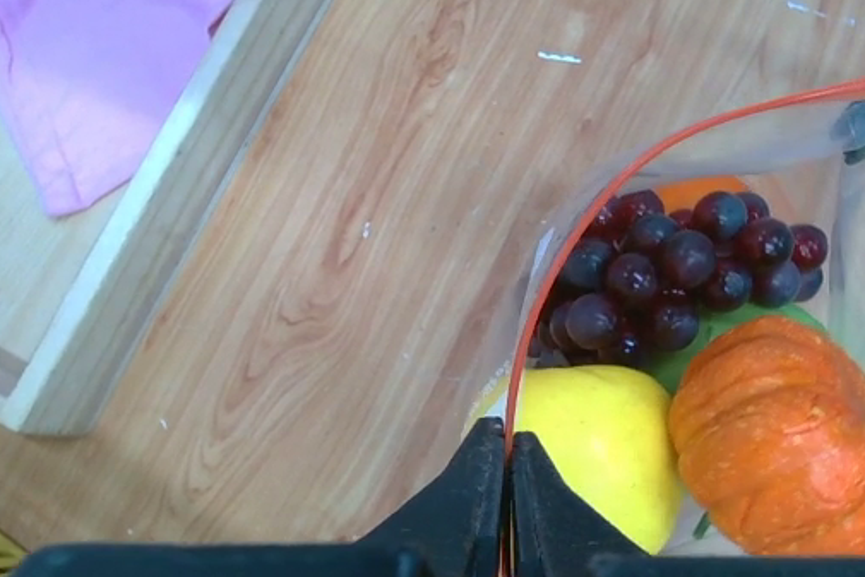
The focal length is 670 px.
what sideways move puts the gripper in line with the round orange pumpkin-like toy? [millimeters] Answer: 74 mm right
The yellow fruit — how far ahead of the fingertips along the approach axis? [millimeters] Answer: 35 mm
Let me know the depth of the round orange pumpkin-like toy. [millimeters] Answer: 171 mm
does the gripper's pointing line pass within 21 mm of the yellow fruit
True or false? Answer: False
